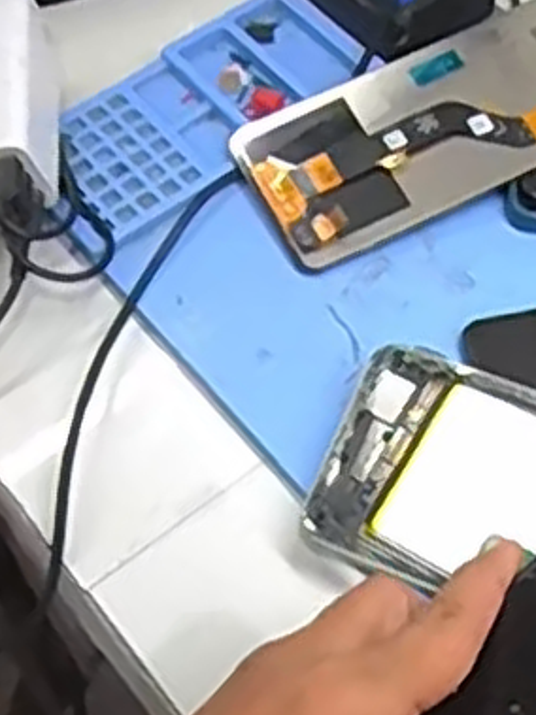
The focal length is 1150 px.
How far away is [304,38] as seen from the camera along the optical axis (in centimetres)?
50.5

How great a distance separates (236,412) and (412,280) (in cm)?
8.6

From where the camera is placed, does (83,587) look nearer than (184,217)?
Yes

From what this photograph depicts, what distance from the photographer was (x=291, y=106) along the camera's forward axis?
471 millimetres

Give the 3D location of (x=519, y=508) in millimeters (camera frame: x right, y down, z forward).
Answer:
(83, 50, 376)

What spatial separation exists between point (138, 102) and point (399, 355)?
169mm

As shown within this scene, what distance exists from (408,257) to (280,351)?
6.4cm

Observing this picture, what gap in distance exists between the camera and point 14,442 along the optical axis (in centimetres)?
41.5

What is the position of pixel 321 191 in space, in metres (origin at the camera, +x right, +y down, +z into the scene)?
(0.021, -0.065, 0.449)

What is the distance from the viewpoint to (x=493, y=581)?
322mm

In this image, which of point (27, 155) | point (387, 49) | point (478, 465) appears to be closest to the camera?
point (478, 465)

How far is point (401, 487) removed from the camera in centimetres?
38.2

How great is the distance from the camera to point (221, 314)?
0.43m

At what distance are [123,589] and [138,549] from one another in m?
0.01

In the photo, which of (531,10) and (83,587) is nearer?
(83,587)

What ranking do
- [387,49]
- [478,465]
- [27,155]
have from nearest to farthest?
1. [478,465]
2. [27,155]
3. [387,49]

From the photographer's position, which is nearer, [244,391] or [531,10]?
[244,391]

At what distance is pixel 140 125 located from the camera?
1.562ft

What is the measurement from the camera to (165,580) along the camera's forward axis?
38.8cm

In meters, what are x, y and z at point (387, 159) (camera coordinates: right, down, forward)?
(0.047, -0.078, 0.452)

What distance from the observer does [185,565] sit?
39.0 cm

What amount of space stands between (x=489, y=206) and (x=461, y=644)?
207 mm

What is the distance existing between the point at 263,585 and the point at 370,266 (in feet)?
0.43
